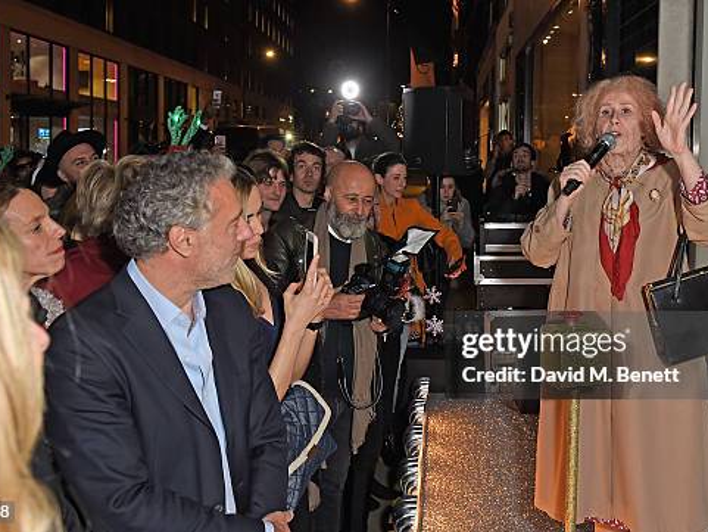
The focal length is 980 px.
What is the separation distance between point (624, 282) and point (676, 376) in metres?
0.33

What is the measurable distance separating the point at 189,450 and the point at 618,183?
1.75m

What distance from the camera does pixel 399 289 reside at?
12.1ft

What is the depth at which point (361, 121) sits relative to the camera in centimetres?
762

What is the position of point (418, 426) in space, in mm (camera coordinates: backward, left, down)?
(-4720, -313, 776)

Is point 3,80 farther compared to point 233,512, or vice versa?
point 3,80

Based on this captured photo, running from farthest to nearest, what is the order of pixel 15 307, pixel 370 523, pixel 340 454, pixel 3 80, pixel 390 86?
pixel 3 80 > pixel 390 86 > pixel 370 523 > pixel 340 454 > pixel 15 307

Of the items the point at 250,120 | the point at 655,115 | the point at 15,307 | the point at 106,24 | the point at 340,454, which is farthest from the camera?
the point at 250,120

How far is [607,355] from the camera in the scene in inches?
113

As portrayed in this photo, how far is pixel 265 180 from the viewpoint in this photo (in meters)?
5.05

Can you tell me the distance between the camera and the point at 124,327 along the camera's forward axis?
1.97 meters

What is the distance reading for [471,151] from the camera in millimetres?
12291

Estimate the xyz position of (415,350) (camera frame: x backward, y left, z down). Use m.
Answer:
(-6.34, -0.40, 0.54)

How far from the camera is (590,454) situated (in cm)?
322

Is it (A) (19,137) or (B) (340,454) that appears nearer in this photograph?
(B) (340,454)

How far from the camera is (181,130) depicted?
4622 mm

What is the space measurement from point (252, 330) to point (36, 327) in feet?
3.46

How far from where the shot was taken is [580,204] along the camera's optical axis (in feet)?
10.8

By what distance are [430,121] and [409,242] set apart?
3567 mm

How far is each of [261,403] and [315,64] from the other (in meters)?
71.8

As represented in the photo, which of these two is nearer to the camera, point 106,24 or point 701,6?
point 701,6

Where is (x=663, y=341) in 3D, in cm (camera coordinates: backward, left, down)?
(-287, -91, 22)

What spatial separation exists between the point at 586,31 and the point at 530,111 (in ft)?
20.1
